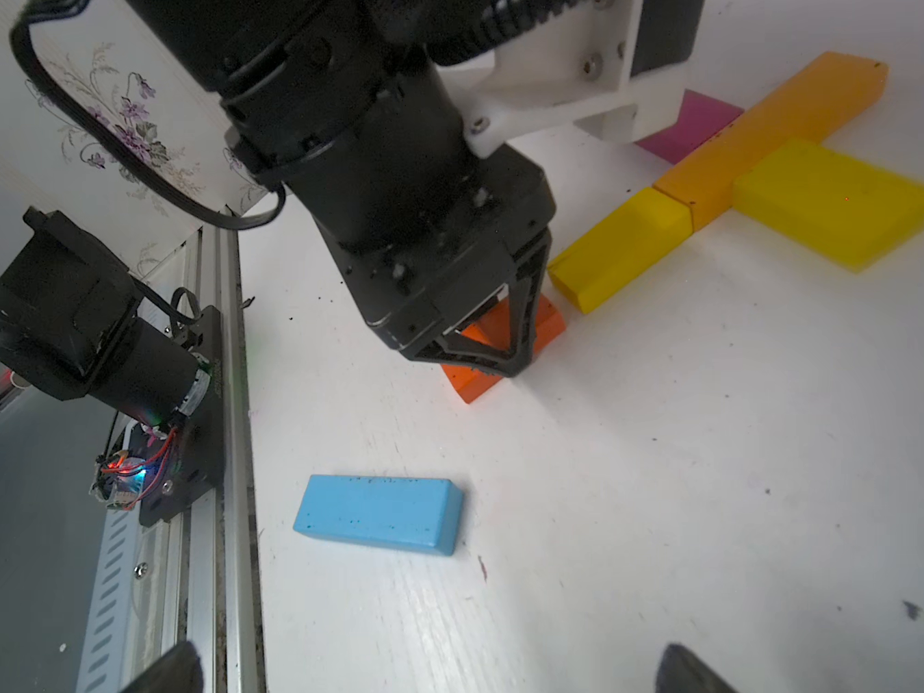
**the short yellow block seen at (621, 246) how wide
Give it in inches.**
1.2 in

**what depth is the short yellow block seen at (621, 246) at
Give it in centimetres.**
21.7 cm

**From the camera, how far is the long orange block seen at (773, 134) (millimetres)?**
203 mm

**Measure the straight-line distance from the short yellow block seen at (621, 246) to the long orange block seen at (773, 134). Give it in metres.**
0.075 m

